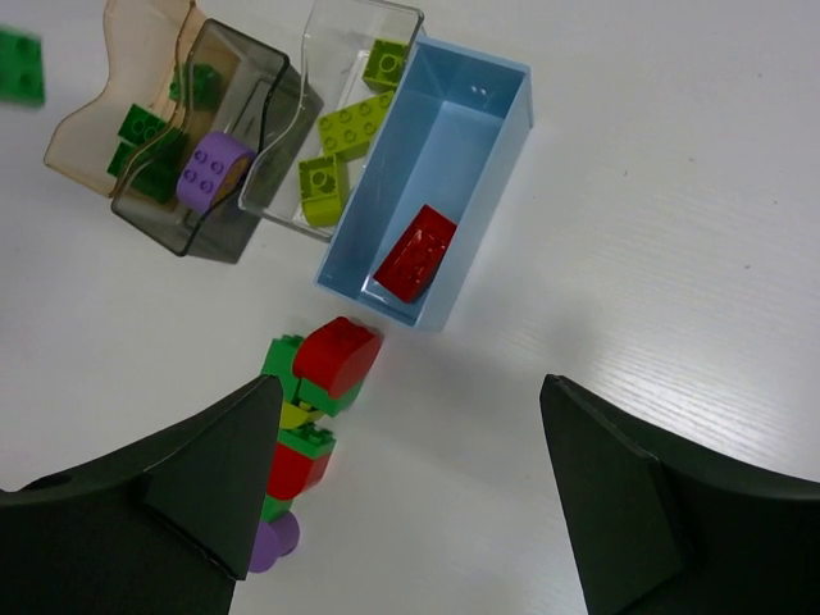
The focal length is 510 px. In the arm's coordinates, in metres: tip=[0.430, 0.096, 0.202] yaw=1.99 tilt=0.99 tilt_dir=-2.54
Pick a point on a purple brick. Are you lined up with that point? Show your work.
Purple brick: at (221, 160)
Going straight down, the gripper lands at: (496, 377)
Error right in the image ≈ -0.189 m
Error up in the image ≈ 0.158 m
Image right, in the arm's axes = (cos(yaw), sin(yaw)) = (cos(1.99), sin(1.99)) = (-0.407, 0.913)
Image up, in the arm's axes = (-sin(yaw), cos(yaw)) = (-0.913, -0.407)
Move = error right × image right + error up × image up = -0.189 × (-0.407, 0.913) + 0.158 × (-0.913, -0.407) = (-0.067, -0.237) m
Goal = tip + move = (0.430, 0.096) + (-0.067, -0.237) = (0.363, -0.141) m
Length of the move = √((-0.067)² + (-0.237)²) = 0.246 m
Lined up (within 0.02 m)? 0.246 ≥ 0.02, so no
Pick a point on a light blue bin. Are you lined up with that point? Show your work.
Light blue bin: at (445, 150)
Going straight down, the gripper lands at: (496, 377)
Error right in the image ≈ -0.032 m
Error up in the image ≈ 0.166 m
Image right, in the arm's axes = (cos(yaw), sin(yaw)) = (cos(1.99), sin(1.99)) = (-0.407, 0.913)
Image up, in the arm's axes = (-sin(yaw), cos(yaw)) = (-0.913, -0.407)
Move = error right × image right + error up × image up = -0.032 × (-0.407, 0.913) + 0.166 × (-0.913, -0.407) = (-0.139, -0.097) m
Goal = tip + move = (0.430, 0.096) + (-0.139, -0.097) = (0.291, -0.001) m
Length of the move = √((-0.139)² + (-0.097)²) = 0.169 m
Lined up (within 0.02 m)? 0.169 ≥ 0.02, so no
